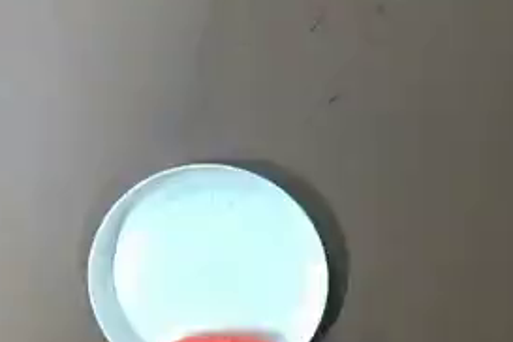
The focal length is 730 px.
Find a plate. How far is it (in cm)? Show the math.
Pixel: (203, 248)
Opposite edges: (89, 281), (325, 259)
Apparent span = √((325 − 89)² + (281 − 259)²) = 237 px
Real span ≈ 18.2 cm
Distance = focal length × real span / apparent span = 730 × 18.2 / 237 = 56.1 cm
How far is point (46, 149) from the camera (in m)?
0.56
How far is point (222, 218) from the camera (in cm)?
56.3
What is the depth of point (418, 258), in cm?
56.9
